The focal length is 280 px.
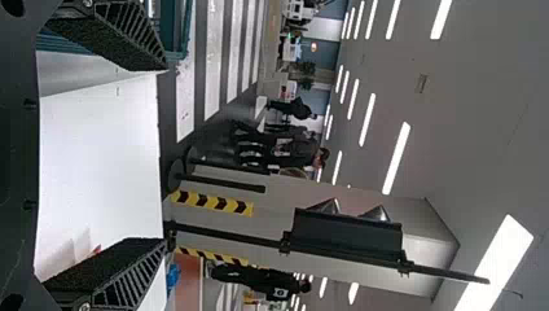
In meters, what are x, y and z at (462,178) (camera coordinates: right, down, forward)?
(1.776, 0.226, 2.629)

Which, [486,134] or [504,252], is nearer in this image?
[504,252]

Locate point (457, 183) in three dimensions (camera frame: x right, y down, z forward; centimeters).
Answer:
(176.8, 28.1, 269.1)

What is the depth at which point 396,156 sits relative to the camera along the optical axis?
4283 mm

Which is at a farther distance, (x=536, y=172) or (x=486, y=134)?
(x=486, y=134)

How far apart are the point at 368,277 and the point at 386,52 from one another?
477.4 centimetres

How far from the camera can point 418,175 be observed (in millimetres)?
3539

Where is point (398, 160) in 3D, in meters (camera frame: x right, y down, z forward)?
(1.874, 0.088, 4.249)

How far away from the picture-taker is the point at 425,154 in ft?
11.318

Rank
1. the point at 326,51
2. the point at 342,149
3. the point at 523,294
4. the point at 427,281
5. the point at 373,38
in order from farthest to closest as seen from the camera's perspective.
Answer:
1. the point at 326,51
2. the point at 342,149
3. the point at 373,38
4. the point at 427,281
5. the point at 523,294

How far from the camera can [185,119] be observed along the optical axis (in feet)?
9.073

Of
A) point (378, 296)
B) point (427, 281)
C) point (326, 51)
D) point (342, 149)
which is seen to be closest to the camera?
point (427, 281)

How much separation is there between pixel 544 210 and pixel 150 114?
2313 mm

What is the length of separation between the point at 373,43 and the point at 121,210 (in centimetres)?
783.7

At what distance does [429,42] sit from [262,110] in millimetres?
4913

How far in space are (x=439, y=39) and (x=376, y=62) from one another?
3120mm

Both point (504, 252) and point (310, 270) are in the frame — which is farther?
point (310, 270)

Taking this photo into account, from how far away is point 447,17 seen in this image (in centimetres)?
346.6

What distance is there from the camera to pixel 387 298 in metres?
3.724

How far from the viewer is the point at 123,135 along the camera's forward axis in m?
0.575

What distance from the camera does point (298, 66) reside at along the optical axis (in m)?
11.005

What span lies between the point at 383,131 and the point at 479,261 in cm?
322.8

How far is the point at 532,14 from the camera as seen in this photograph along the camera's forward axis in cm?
211.7
